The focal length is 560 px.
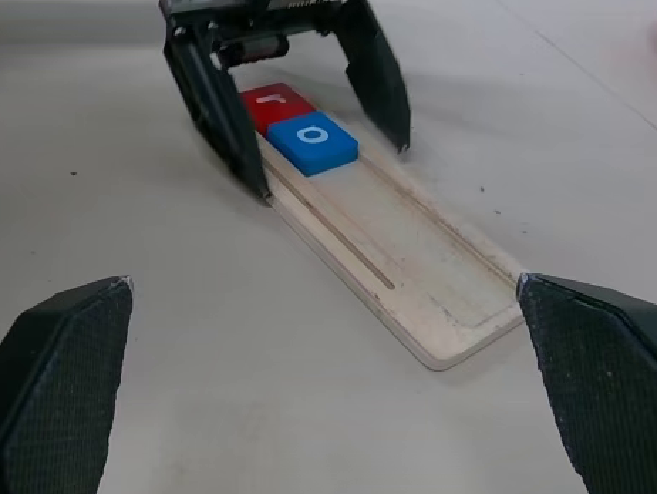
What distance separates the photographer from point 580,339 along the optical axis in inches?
3.41

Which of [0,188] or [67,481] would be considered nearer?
[67,481]

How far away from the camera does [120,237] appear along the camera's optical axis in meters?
0.200

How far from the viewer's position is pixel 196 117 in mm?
231

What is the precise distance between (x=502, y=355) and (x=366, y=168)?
4.04 inches

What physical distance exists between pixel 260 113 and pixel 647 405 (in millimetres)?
215

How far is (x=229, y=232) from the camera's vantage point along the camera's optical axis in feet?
0.690

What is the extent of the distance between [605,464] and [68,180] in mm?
207

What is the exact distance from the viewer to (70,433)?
0.069 m

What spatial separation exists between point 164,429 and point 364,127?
18.0 cm

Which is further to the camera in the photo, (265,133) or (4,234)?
(265,133)

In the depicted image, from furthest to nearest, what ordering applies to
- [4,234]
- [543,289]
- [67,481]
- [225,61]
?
[225,61] → [4,234] → [543,289] → [67,481]

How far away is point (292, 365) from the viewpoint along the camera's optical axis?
0.563ft

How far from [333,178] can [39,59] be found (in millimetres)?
179

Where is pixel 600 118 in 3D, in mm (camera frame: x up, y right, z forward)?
(70, 149, 320)

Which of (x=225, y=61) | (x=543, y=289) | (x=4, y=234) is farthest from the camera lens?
(x=225, y=61)

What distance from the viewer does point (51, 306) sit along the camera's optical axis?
0.075 meters

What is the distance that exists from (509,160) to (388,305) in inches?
4.73

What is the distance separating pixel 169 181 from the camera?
0.227 meters

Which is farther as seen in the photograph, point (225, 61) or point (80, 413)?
point (225, 61)

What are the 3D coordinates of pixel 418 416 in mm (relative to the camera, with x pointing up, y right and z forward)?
(-49, 26, 166)

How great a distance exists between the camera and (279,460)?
5.90 inches

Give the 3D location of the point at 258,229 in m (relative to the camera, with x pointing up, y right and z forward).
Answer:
(0.007, -0.027, 0.213)
